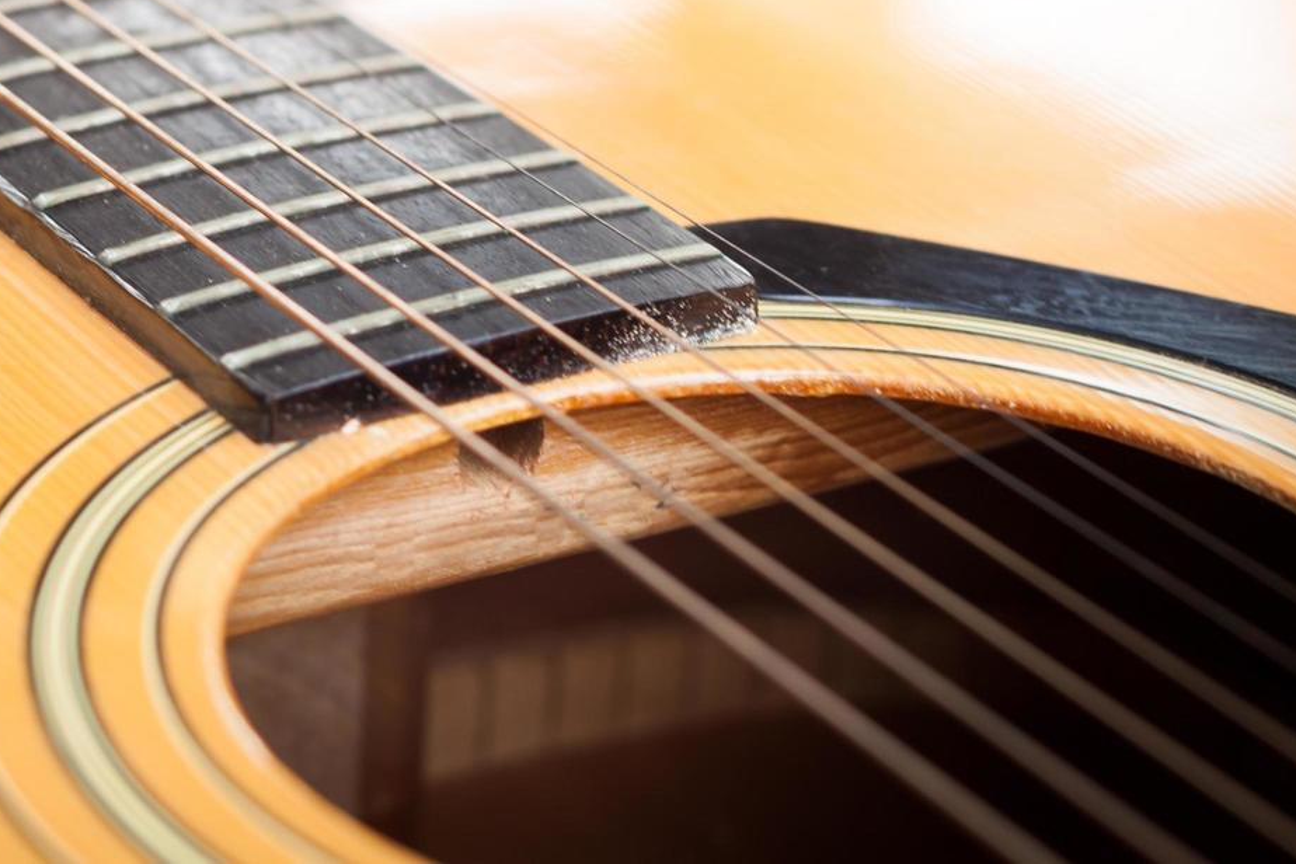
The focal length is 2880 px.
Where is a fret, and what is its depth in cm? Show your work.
Location: (406, 246)
Edge pixels: (159, 305), (640, 201)
Span in pixels = sqrt((640 - 159)**2 + (305 - 201)**2) = 492 px
Actual span ~ 5.1 cm
Distance from the camera = focal length * actual span / span in pixels = 2880 * 5.1 / 492 = 29.9 cm
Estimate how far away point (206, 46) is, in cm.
33.6
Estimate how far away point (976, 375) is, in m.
0.287
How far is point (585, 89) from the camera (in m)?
0.337
